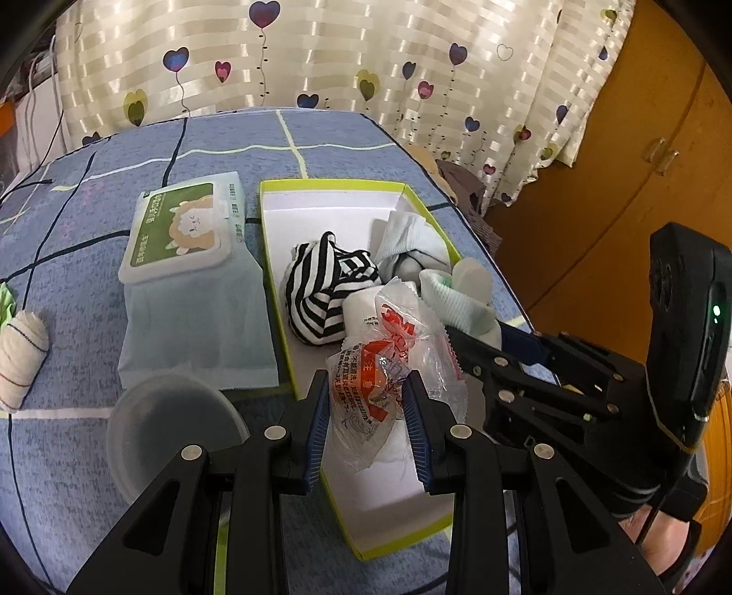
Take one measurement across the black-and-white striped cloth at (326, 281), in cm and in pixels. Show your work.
Real size ≈ 6.4 cm
Endpoints: (293, 332), (347, 251)
Apparent size = √((347 − 293)² + (332 − 251)²) = 97 px
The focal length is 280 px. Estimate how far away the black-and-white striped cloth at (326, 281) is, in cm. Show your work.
Depth = focal length × real size ÷ apparent size = 280 × 6.4 ÷ 97 = 18.5 cm
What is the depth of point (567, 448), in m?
0.067
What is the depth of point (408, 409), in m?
0.098
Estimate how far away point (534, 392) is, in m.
0.100
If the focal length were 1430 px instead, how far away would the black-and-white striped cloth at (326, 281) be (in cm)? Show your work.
Depth = focal length × real size ÷ apparent size = 1430 × 6.4 ÷ 97 = 94.4 cm
